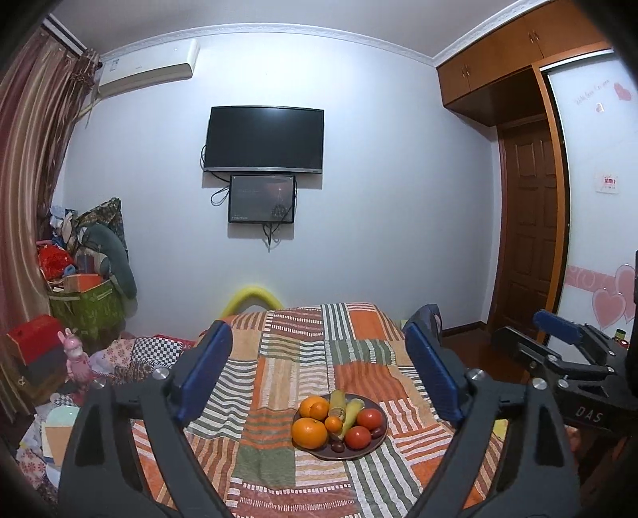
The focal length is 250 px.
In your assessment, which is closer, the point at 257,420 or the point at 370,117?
the point at 257,420

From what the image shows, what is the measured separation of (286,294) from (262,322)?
0.802 metres

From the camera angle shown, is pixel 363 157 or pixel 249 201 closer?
pixel 249 201

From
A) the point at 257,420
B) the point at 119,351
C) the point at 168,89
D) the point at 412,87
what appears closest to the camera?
the point at 257,420

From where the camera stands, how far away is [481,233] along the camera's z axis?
1866mm

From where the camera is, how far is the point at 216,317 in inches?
58.94

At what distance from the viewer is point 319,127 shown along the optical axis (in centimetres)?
139.0

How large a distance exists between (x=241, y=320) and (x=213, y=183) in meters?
0.979

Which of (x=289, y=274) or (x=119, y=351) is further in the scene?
(x=289, y=274)

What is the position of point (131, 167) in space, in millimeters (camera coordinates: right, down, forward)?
(-1279, -602, 1214)

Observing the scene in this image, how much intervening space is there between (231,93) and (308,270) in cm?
131.4

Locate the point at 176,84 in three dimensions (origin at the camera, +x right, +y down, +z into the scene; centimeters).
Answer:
(-102.0, -122.0, 118.5)

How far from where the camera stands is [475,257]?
6.193ft

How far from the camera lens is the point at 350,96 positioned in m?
1.462

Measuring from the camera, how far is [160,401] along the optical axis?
6.2 centimetres

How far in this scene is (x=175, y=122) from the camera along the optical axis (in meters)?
1.244

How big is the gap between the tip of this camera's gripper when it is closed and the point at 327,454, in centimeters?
38.3

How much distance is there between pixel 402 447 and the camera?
34.3cm

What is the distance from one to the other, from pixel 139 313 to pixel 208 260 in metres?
0.696

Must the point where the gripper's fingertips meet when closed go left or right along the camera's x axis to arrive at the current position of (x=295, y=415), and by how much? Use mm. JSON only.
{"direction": "left", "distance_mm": 53}

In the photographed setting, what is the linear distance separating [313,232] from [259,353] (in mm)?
1008

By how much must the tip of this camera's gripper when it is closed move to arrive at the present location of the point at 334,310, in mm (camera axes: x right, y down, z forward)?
(54, 173, 803)

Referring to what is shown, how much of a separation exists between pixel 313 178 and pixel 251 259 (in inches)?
25.35

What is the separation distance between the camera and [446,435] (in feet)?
1.139

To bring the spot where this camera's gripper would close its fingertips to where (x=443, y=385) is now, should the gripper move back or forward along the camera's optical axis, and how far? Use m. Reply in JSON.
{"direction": "back", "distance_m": 0.047}

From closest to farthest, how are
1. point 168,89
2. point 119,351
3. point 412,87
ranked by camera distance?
point 119,351, point 168,89, point 412,87

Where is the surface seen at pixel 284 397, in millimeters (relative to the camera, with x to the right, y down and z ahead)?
(-86, 334, 511)
